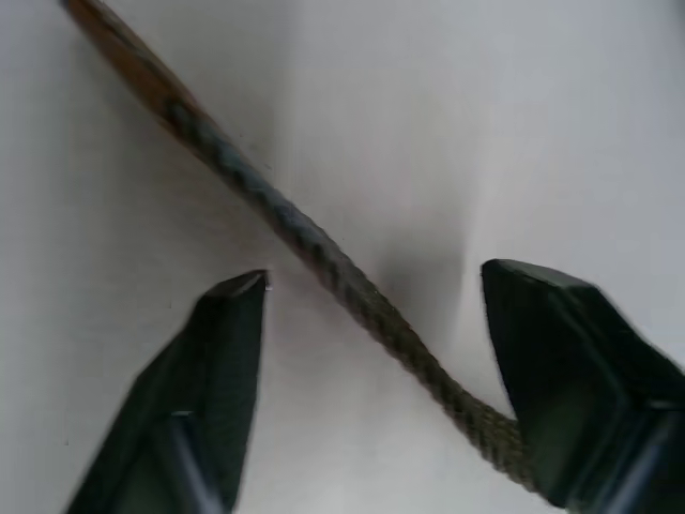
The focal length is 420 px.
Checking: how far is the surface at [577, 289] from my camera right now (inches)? The distance between the lens and the surface at [577, 289] is 2.7 in.
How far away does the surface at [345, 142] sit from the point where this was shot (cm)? The z-distance from the camera to the surface at [345, 142] is 11.6 cm.
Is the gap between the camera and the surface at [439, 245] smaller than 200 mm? Yes.
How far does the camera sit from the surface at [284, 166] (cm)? The surface at [284, 166] has a depth from the camera of 11.1 cm.
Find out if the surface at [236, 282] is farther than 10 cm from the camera No.
